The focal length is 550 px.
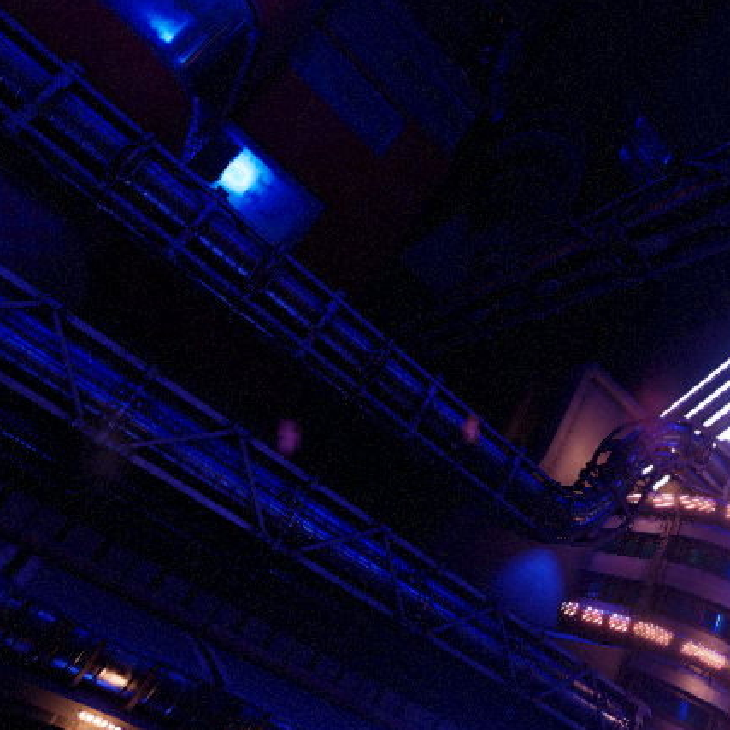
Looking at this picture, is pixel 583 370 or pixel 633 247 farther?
pixel 583 370

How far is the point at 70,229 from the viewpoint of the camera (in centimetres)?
1842

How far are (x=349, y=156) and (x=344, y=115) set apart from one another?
103 inches

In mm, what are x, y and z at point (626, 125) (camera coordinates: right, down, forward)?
(27742, -24714, 59821)

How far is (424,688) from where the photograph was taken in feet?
55.4

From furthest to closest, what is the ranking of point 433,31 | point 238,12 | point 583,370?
point 433,31 → point 583,370 → point 238,12

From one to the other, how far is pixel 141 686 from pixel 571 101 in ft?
191

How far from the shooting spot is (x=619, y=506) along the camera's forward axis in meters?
26.1

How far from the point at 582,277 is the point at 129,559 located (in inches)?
783

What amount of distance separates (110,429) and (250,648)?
23.3ft

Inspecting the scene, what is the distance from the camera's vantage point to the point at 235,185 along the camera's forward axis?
30.2 metres

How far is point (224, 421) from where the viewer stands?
562 inches

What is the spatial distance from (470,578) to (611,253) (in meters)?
18.1

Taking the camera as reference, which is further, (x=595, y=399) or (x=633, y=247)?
(x=595, y=399)

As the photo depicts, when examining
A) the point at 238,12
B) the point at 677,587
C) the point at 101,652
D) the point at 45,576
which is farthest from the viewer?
the point at 677,587

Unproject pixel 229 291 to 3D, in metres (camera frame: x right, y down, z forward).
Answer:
(-4.33, -2.25, 18.53)

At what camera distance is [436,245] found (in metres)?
46.4

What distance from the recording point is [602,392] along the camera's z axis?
1402 inches

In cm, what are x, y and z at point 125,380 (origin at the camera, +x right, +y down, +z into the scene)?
(-611, 50, 1449)

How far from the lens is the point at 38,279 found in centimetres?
1796

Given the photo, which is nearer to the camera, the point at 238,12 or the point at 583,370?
the point at 238,12

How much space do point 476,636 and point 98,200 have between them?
59.3 ft

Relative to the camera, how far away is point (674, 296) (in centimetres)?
5991
